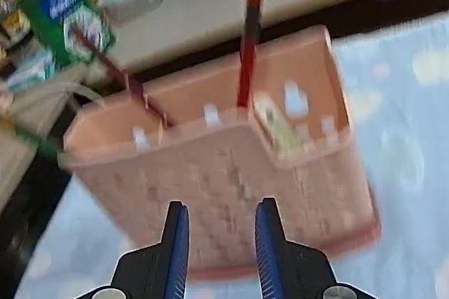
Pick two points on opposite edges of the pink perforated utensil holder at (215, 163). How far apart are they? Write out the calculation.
True size ≈ 15.3 cm
Opposite edges: (189, 69), (244, 272)
Apparent size = √((244 - 189)² + (272 - 69)²) = 210 px
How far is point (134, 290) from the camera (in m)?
0.08
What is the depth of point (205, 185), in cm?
26.2
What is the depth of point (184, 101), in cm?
30.0
